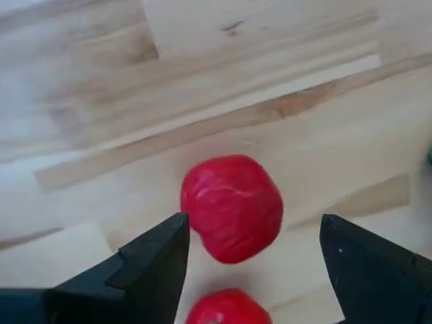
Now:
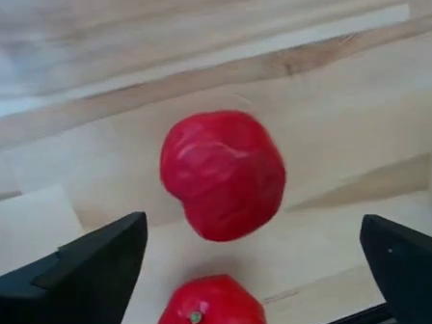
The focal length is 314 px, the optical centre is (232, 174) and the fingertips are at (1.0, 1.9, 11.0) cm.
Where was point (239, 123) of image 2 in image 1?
[243, 168]
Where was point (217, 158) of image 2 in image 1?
[227, 199]
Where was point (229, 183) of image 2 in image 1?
[237, 218]
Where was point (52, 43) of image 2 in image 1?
[87, 108]
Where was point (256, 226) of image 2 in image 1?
[260, 248]
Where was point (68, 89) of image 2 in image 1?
[101, 142]
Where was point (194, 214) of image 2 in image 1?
[211, 244]
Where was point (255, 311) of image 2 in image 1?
[263, 319]
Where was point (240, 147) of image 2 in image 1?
[245, 188]
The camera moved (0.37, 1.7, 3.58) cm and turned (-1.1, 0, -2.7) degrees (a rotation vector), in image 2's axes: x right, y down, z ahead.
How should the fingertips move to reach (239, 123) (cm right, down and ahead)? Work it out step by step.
In image 1: (243, 168)
Lens distortion: small
Corrected for the turn = (243, 168) rotated by (1.1, 0, 2.7) degrees = (243, 162)
Disparity in y = 162 − 123 = 39 px
Pixels from centre = 162 − 174 = -12 px
Depth = (focal length × move down − pixels from centre × move ahead) / disparity = (314 × 1.7 − (-12) × 3.58) / 39 = (533.8 − (-42.96)) / 39 = 576.76 / 39 = 14.8 cm
Right of the camera = (x − centre x) × depth / focal length = (239 − 232) × 14.8 / 314 = 0.3 cm
Down from the camera = (y − centre y) × depth / focal length = (123 − 174) × 14.8 / 314 = -2.4 cm
From the fingertips = (right, down, depth) − fingertips = (0.3, -2.4, 14.8) − (1.0, 1.9, 11.0) = (-0.7, -4.3, 3.8) cm
Between the fingers? no
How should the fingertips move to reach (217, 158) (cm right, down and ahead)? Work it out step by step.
In image 1: (227, 199)
Lens distortion: small
Corrected for the turn = (227, 199) rotated by (1.1, 0, 2.7) degrees = (226, 193)
Disparity in y = 193 − 158 = 35 px
Pixels from centre = 193 − 174 = 19 px
Depth = (focal length × move down − pixels from centre × move ahead) / disparity = (314 × 1.7 − 19 × 3.58) / 35 = (533.8 − 68.02) / 35 = 465.78 / 35 = 13.3 cm
Right of the camera = (x − centre x) × depth / focal length = (217 − 232) × 13.3 / 314 = -0.6 cm
Down from the camera = (y − centre y) × depth / focal length = (158 − 174) × 13.3 / 314 = -0.7 cm
From the fingertips = (right, down, depth) − fingertips = (-0.6, -0.7, 13.3) − (1.0, 1.9, 11.0) = (-1.6, -2.6, 2.3) cm
Between the fingers? no
